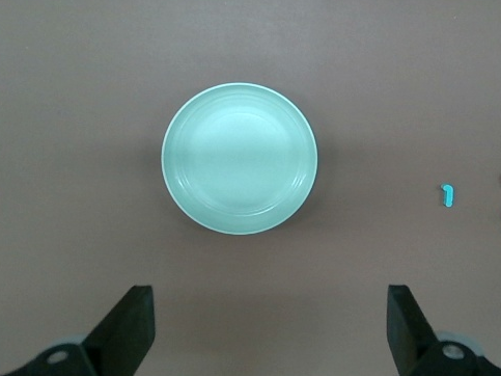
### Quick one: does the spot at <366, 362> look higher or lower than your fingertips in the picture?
lower

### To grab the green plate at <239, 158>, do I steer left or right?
left

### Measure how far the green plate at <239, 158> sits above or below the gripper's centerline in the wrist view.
0.9 cm up

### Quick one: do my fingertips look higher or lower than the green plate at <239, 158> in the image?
lower

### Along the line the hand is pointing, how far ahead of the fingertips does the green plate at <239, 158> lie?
37.1 cm

